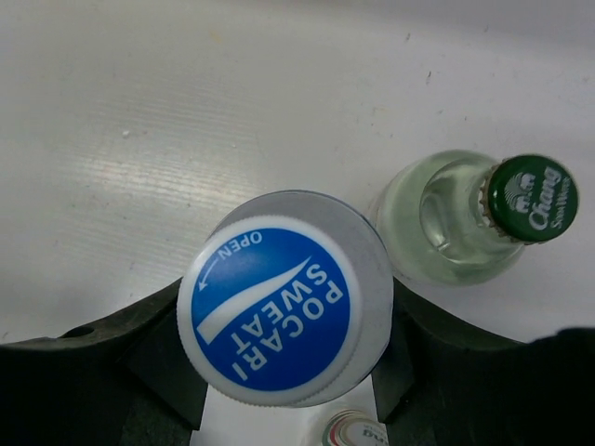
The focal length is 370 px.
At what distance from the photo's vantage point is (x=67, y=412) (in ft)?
0.185

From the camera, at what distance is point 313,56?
0.289m

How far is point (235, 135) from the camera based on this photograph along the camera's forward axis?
284 millimetres

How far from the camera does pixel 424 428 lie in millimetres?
71

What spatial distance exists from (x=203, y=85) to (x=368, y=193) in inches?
6.15

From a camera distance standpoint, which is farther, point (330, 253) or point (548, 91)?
point (548, 91)

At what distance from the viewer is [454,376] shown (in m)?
0.052

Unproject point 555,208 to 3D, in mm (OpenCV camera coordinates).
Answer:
(73, -4, 106)

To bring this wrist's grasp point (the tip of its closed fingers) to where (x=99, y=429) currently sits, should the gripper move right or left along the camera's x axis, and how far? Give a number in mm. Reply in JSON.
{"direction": "left", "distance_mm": 31}

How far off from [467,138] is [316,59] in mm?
133

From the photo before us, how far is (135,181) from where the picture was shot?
0.283 m

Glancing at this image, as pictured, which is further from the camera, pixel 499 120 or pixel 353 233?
pixel 499 120

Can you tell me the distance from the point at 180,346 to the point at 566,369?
0.085 metres

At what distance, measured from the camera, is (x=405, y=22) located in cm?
29.0

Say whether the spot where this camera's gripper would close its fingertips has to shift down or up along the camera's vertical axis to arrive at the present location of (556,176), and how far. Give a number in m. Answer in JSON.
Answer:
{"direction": "up", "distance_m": 0.032}

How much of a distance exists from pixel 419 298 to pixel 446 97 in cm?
23.2

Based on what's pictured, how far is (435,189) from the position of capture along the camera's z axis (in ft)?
0.474

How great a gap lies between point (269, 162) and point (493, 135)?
174mm

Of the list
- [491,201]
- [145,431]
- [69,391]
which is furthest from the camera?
[491,201]

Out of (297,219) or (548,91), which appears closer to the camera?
(297,219)

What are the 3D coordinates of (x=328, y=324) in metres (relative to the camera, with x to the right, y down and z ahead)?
(0.004, 0.019, 0.068)

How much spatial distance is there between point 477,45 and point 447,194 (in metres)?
0.215

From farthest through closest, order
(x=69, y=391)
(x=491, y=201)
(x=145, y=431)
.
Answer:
1. (x=491, y=201)
2. (x=145, y=431)
3. (x=69, y=391)

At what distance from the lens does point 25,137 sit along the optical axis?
0.288 meters

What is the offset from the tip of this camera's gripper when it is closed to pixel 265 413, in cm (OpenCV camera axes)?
(-2.3, 12.1, 11.4)

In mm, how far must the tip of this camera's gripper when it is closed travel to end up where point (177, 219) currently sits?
160

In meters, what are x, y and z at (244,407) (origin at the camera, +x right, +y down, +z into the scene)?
(-0.044, 0.136, 0.264)
